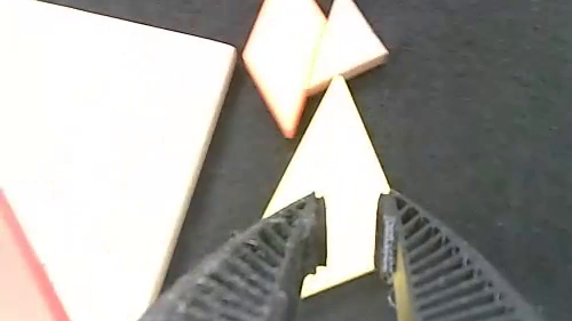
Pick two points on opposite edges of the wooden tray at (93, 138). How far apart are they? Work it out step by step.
Physical size: about 9.2 cm
Edge pixels: (57, 295), (119, 19)
Apparent size = sqrt((119 - 57)^2 + (295 - 19)^2) = 283 px
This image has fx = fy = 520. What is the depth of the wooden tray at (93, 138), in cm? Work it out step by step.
Depth = focal length * physical size / apparent size = 520 * 9.2 / 283 = 16.9 cm
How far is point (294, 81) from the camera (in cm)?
18.0
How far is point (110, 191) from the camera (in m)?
0.166
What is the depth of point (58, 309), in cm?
15.1
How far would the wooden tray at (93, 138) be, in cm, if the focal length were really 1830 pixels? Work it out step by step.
Depth = focal length * physical size / apparent size = 1830 * 9.2 / 283 = 59.5 cm
